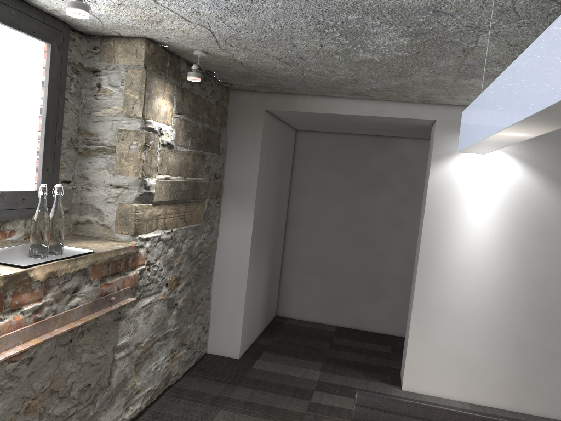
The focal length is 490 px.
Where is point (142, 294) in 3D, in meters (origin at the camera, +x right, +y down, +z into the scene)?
(-0.78, 0.48, 2.77)

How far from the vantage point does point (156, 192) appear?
2764 millimetres

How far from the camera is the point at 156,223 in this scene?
2837mm

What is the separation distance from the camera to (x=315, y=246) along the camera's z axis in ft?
16.9

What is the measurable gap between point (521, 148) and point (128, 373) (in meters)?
2.96

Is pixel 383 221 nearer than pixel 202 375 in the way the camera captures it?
No

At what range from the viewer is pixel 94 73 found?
260cm

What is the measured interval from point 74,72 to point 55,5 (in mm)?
437

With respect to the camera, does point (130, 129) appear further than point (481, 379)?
No

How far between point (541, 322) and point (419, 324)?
83 centimetres

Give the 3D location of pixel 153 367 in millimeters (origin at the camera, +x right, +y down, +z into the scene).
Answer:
(-783, 966, 3000)

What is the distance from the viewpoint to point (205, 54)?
270cm

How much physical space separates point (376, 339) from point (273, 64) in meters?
3.10

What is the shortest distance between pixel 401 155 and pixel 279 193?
132 centimetres

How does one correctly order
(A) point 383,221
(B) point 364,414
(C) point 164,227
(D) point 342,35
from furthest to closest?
1. (A) point 383,221
2. (C) point 164,227
3. (D) point 342,35
4. (B) point 364,414

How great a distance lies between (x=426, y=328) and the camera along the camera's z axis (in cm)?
362

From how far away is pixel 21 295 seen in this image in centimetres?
179

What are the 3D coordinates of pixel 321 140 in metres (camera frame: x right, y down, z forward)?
(0.43, -0.73, 5.08)

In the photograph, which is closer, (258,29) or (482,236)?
(258,29)

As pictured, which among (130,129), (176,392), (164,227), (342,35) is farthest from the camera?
(176,392)

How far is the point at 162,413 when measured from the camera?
2954mm

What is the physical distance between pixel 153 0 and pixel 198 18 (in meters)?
0.22

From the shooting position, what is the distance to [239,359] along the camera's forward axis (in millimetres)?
3930
